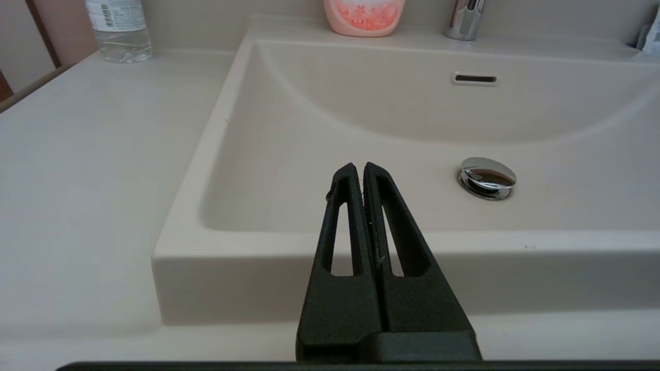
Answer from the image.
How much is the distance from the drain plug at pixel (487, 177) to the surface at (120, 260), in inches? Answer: approx. 14.8 in
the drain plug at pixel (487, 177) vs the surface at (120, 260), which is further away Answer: the drain plug at pixel (487, 177)
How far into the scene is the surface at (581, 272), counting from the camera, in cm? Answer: approx. 16.4 cm
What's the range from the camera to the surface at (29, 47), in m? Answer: approx. 0.483 m
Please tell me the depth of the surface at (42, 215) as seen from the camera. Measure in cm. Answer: approx. 23.5 cm
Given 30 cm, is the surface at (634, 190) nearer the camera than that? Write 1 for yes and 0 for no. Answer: 0
